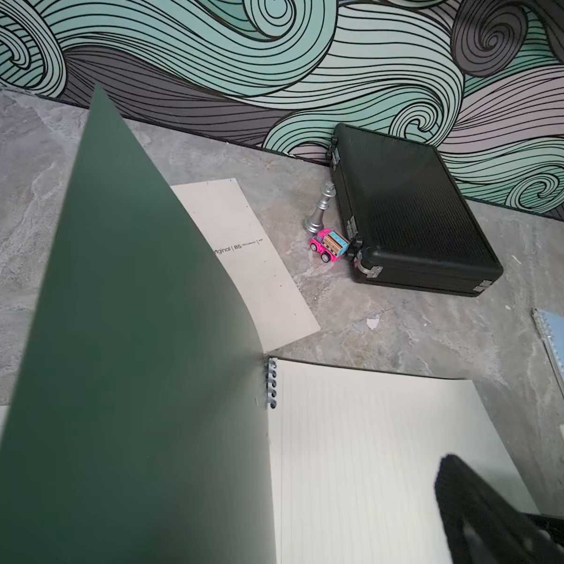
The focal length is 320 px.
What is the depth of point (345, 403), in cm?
33.7
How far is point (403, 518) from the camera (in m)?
0.290
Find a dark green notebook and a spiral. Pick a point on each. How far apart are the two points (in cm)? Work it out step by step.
Dark green notebook: at (132, 474), depth ~ 8.3 cm
Spiral: at (492, 24), depth ~ 47.1 cm
Gap across the image ~ 53.8 cm
Depth gap = 47.1 - 8.3 = 38.8 cm
Total distance = sqrt(gap across the image**2 + depth gap**2) = sqrt(53.8**2 + 38.8**2) = 66.3 cm
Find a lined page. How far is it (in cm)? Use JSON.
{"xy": [364, 431], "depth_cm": 32.6}
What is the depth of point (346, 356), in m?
0.370
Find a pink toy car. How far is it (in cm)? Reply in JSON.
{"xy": [326, 243], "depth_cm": 43.3}
